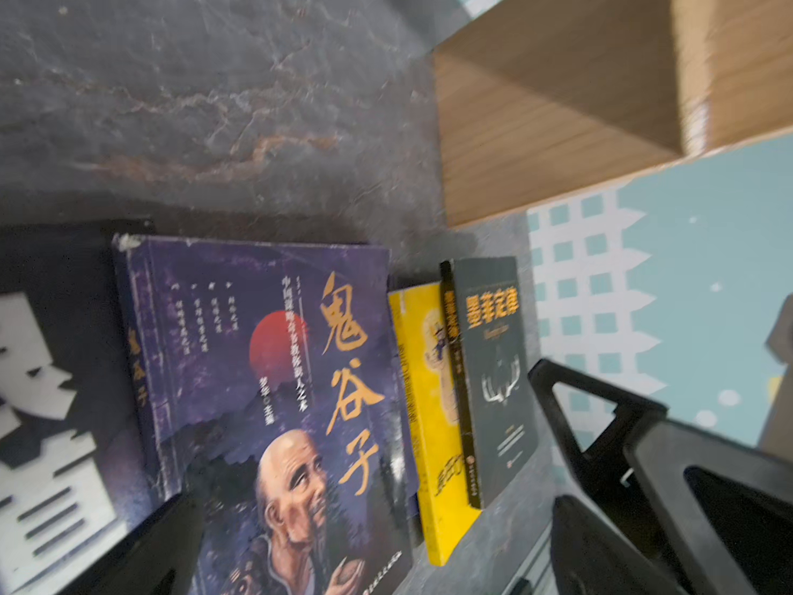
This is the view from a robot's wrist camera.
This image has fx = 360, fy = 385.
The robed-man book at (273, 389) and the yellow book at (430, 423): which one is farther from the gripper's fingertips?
the yellow book
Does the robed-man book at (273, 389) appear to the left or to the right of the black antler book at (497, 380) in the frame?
left
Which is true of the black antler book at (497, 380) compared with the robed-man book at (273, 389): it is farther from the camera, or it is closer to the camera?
farther
